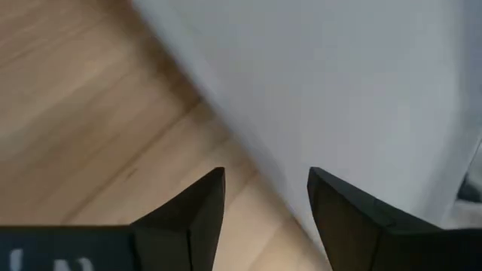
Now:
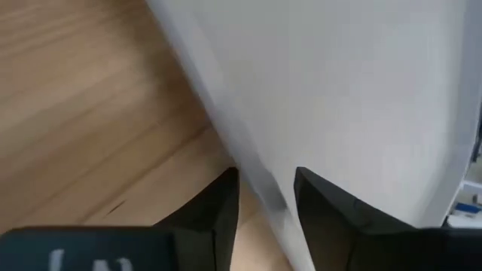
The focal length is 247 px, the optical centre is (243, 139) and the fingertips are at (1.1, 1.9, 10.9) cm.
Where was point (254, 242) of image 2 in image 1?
[259, 202]
